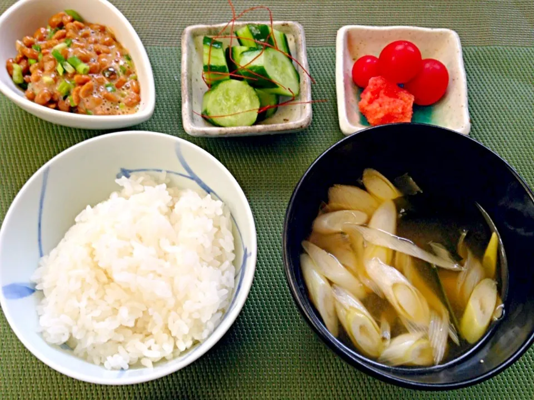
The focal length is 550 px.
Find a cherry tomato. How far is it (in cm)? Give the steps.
Location: (429, 83)
Opposite edges: (416, 104), (441, 63)
Size in pixels = √((441 - 416)² + (104 - 63)²) = 48 px
Actual size ≈ 2.9 cm
Distance = focal length × actual size / size in pixels = 550 × 2.9 / 48 = 33.2 cm
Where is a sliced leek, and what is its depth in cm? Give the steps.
Location: (404, 246)
Opposite edges: (351, 226), (461, 269)
Size in pixels = √((461 - 351)² + (269 - 226)²) = 118 px
Actual size ≈ 5.8 cm
Distance = focal length × actual size / size in pixels = 550 × 5.8 / 118 = 27.0 cm
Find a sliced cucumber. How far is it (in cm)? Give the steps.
Location: (270, 71)
Opposite edges: (240, 55), (299, 87)
Size in pixels = √((299 - 240)² + (87 - 55)²) = 67 px
Actual size ≈ 4.0 cm
Distance = focal length × actual size / size in pixels = 550 × 4.0 / 67 = 32.8 cm
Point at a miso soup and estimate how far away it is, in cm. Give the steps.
Location: (404, 272)
Opposite edges: (314, 225), (497, 319)
Size in pixels = √((497 - 314)² + (319 - 225)²) = 206 px
Actual size ≈ 9.9 cm
Distance = focal length × actual size / size in pixels = 550 × 9.9 / 206 = 26.4 cm
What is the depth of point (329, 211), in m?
0.271
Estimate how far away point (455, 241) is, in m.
0.274
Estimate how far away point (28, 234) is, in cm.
26.7
